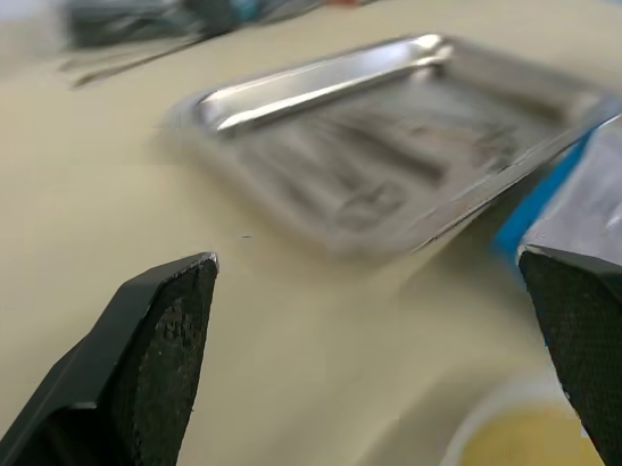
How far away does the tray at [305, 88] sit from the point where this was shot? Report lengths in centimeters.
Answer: 33.4
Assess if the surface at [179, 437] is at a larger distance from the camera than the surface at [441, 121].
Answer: no
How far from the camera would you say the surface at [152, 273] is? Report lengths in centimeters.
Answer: 8.3
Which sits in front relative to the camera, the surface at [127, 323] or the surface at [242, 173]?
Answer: surface at [127, 323]
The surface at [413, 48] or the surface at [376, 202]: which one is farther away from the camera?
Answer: surface at [413, 48]
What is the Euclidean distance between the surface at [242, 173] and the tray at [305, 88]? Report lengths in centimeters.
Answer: 12.1
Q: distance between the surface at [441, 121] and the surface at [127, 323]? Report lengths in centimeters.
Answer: 31.4
